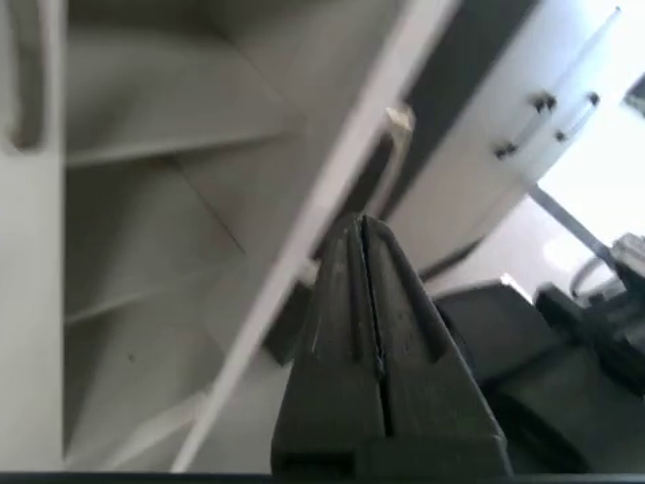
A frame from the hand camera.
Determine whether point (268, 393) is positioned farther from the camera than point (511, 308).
Yes
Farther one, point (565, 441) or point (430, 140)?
Point (430, 140)
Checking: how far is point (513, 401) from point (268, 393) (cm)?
86.4 centimeters
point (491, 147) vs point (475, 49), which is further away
Point (491, 147)
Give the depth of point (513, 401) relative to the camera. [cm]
28.7 centimeters
